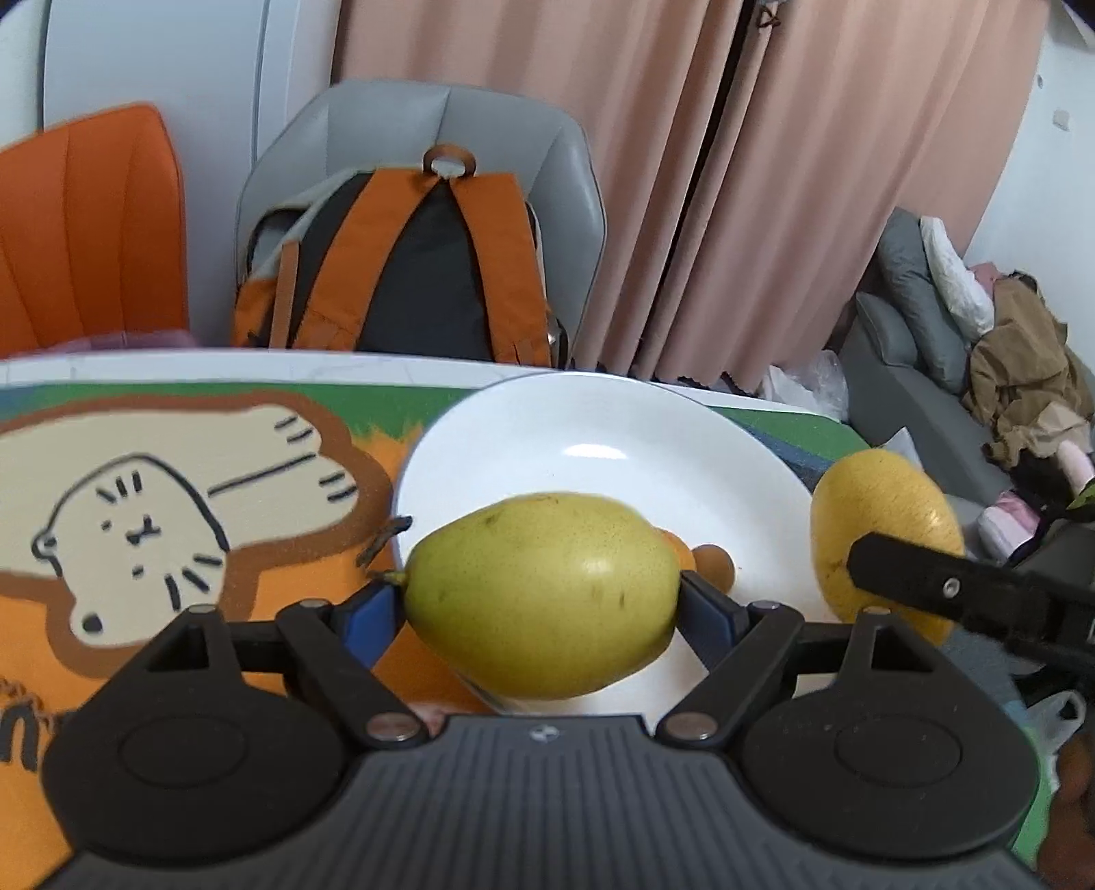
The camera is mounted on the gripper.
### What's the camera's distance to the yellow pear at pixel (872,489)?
5.7 in

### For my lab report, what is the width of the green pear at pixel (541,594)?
2.8 in

